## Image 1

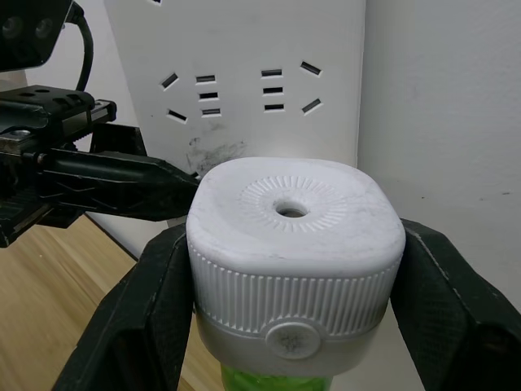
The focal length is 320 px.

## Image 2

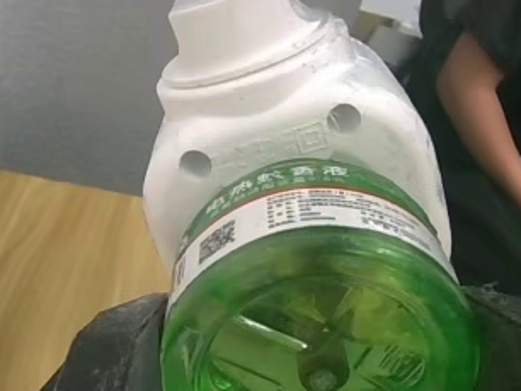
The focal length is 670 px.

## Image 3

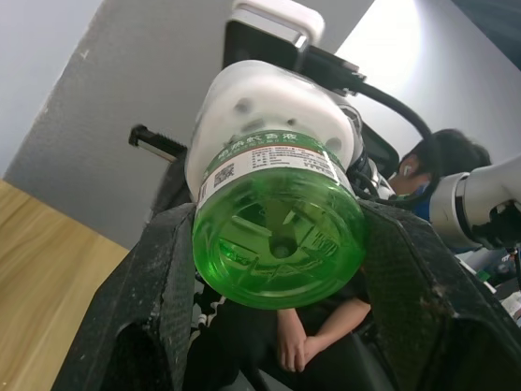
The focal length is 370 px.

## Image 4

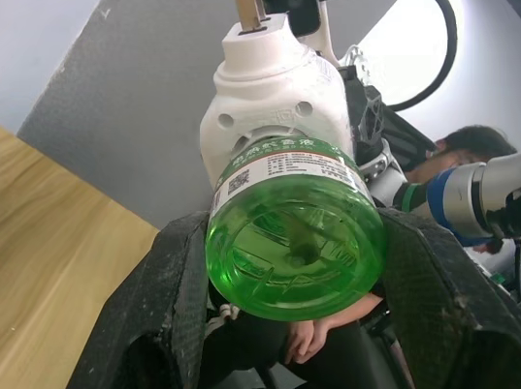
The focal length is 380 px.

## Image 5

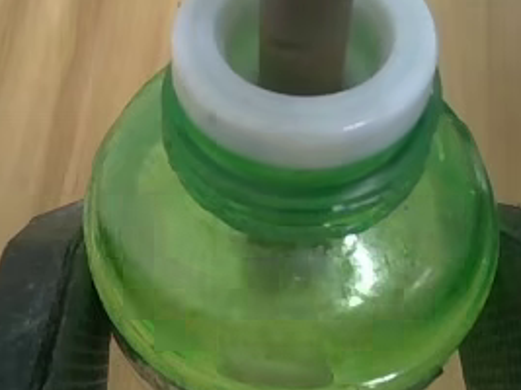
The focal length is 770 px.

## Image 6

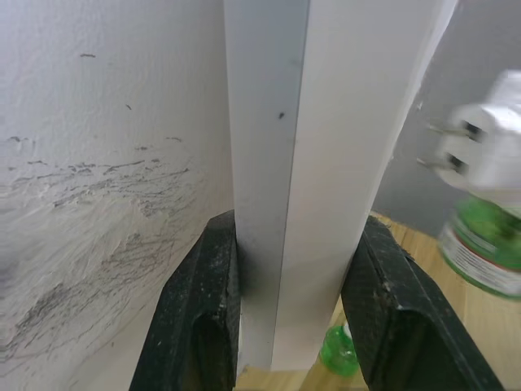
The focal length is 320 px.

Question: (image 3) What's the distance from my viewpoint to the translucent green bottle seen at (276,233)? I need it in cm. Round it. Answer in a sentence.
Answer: The distance from the camera to the translucent green bottle seen at (276,233) comes out to 10 cm.

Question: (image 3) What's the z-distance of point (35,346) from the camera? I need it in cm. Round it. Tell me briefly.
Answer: The distance from the camera to point (35,346) is 32 cm.

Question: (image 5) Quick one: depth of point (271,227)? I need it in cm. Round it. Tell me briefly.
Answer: The z-distance from the camera to point (271,227) is 7 cm.

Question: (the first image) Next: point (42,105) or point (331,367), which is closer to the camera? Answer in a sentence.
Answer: Out of point (42,105) and point (331,367), closest to the camera is point (331,367).

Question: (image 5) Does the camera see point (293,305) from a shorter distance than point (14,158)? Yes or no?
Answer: yes

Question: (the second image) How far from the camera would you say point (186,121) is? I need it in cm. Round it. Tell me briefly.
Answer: From the lens, point (186,121) is about 11 cm away.

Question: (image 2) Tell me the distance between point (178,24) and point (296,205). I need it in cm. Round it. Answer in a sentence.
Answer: A string stretched from point (178,24) to point (296,205) would measure 4 cm.

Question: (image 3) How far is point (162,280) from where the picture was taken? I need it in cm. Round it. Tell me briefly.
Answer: The picture puts point (162,280) at a depth of 7 cm.

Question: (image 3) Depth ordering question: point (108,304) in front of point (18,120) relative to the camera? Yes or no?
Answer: yes

